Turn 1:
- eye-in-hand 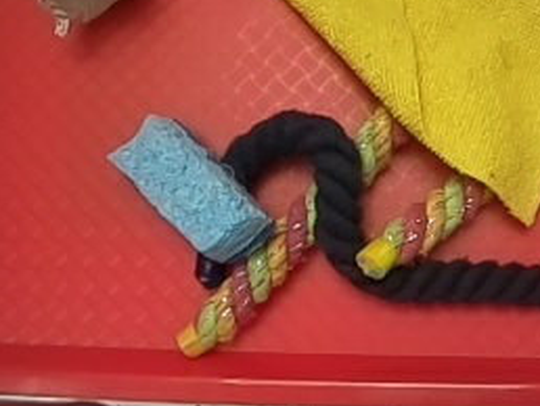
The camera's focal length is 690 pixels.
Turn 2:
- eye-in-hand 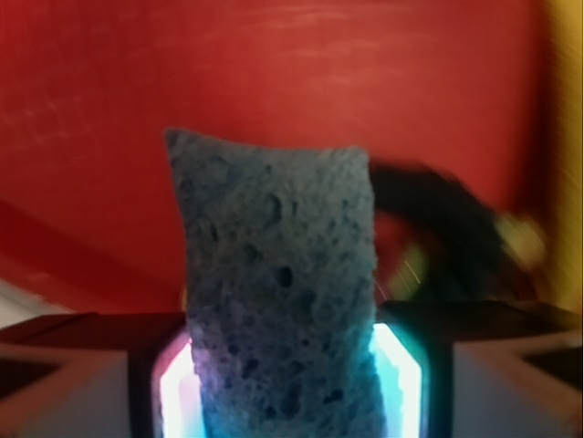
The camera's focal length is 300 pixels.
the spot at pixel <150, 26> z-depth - 84 millimetres
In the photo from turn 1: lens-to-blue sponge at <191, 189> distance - 260 millimetres
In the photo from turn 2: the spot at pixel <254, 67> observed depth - 91 millimetres
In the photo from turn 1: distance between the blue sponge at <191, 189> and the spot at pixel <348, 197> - 58 millimetres
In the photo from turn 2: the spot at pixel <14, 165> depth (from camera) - 96 millimetres
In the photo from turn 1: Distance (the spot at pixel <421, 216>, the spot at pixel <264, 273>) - 64 millimetres
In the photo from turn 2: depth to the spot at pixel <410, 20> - 87 millimetres
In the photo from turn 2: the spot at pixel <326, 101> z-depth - 96 millimetres
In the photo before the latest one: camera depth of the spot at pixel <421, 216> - 257 millimetres
